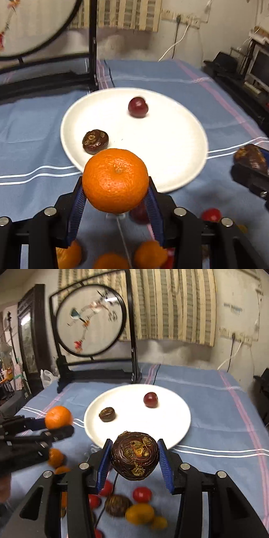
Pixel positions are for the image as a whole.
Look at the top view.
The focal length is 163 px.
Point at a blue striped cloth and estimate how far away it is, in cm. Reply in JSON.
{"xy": [11, 152], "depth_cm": 25.1}
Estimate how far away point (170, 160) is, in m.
0.258
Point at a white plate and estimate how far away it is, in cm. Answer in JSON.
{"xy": [175, 136], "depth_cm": 29.8}
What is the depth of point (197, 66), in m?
1.114
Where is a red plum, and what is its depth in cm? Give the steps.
Pixel: (138, 107)
Endpoints: (137, 118), (139, 97)
Span in pixels = sqrt((139 - 137)^2 + (118 - 97)^2) = 21 px
Actual span ≈ 4.2 cm
Distance = focal length * actual span / span in pixels = 163 * 4.2 / 21 = 32.6 cm
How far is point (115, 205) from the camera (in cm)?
9.1
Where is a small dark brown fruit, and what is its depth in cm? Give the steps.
Pixel: (95, 141)
Endpoints: (83, 147), (107, 134)
Span in pixels = sqrt((107 - 83)^2 + (147 - 134)^2) = 27 px
Actual span ≈ 4.3 cm
Distance = focal length * actual span / span in pixels = 163 * 4.3 / 27 = 26.0 cm
